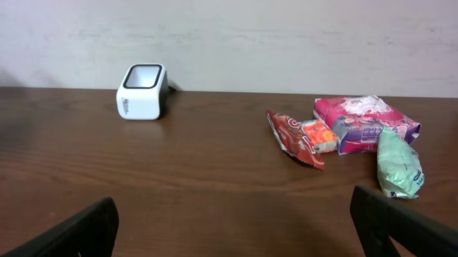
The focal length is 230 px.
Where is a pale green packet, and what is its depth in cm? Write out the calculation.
Pixel: (398, 163)
Endpoints: (377, 162), (419, 162)
Span in the image = 419 - 377 = 42 px
Actual span ~ 5.3 cm
Depth = focal length * actual span / span in the image = 230 * 5.3 / 42 = 29.0 cm
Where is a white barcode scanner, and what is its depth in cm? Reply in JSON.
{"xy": [143, 91], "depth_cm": 45.7}
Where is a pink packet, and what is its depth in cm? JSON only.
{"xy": [363, 123], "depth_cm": 37.0}
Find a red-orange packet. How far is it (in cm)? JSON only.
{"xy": [300, 137], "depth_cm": 36.6}
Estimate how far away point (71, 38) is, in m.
0.56
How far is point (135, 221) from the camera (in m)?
0.28
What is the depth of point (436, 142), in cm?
42.0
